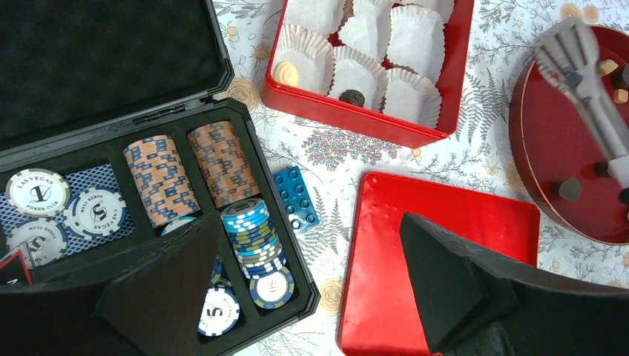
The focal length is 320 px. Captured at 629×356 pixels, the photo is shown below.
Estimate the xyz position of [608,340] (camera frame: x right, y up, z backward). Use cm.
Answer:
(4.6, -2.5, -5.0)

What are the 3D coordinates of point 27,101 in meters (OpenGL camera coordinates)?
(-0.221, 0.061, -0.241)

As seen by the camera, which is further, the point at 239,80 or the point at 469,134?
the point at 469,134

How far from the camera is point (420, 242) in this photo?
12.4 centimetres

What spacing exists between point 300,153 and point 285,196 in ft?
0.182

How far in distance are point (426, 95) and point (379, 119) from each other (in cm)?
10.0

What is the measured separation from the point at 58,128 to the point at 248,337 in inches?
9.06

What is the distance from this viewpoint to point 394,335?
1.170 feet

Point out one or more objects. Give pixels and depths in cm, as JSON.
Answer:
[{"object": "pale chocolate", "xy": [286, 73], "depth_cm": 33.6}, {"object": "blue brick", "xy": [297, 196], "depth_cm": 32.5}]

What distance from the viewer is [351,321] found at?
34.6 centimetres

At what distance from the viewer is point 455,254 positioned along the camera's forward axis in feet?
0.309

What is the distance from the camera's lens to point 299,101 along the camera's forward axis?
310mm

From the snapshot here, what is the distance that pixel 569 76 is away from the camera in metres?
0.305

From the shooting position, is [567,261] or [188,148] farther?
[567,261]

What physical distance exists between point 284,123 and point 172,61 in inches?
4.89

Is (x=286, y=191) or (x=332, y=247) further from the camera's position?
(x=332, y=247)

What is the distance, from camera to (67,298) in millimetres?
56

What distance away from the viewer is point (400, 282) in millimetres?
363
